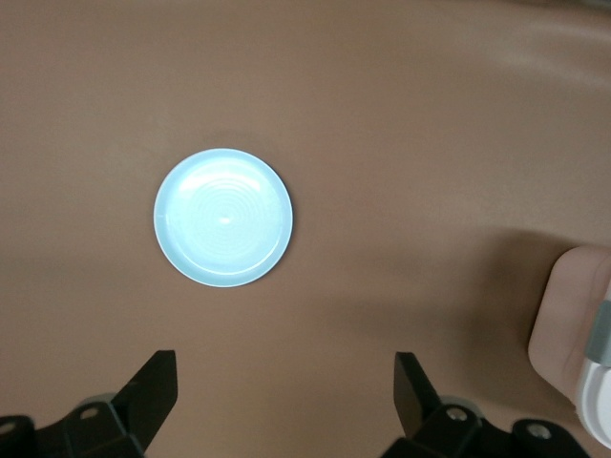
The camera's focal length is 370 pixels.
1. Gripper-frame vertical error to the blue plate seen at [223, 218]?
Move the gripper 52 mm up.
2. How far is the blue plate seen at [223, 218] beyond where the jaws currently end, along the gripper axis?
348 mm in the pointing direction.
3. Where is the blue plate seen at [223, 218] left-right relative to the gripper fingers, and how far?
That's 106 mm left.
